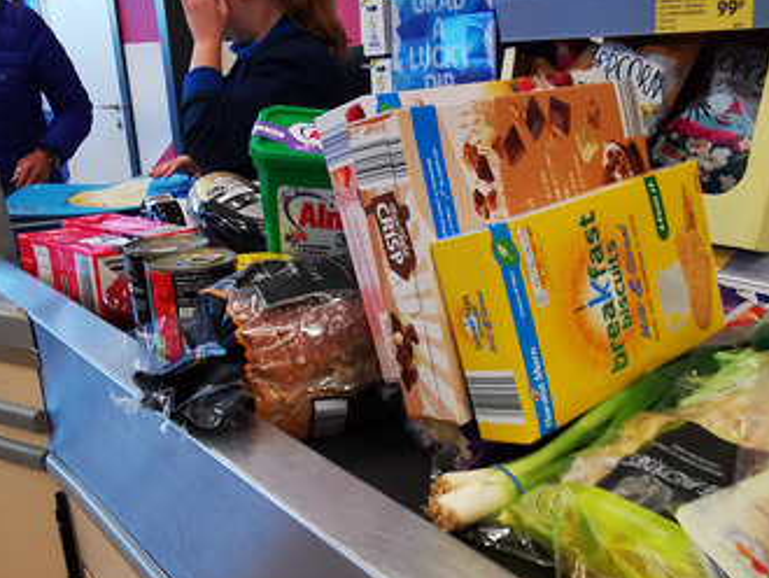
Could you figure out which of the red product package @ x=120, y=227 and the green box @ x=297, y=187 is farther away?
The red product package.
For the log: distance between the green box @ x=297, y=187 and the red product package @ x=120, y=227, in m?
0.265m.
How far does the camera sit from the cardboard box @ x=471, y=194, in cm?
64.5cm.
